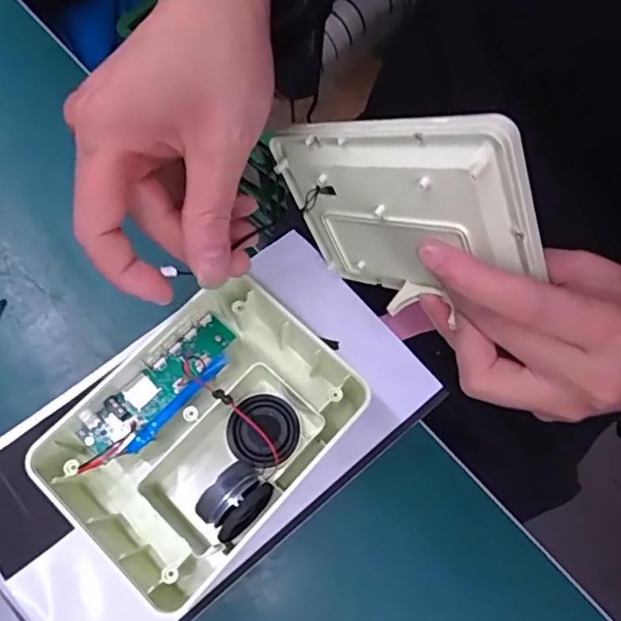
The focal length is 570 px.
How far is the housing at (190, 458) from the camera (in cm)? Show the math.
Edges: (93, 539), (316, 335)
True size ~ 16.1 cm
Apparent size = sqrt((316 - 93)**2 + (539 - 335)**2) = 302 px
Depth = focal length * true size / apparent size = 570 * 16.1 / 302 = 30.4 cm
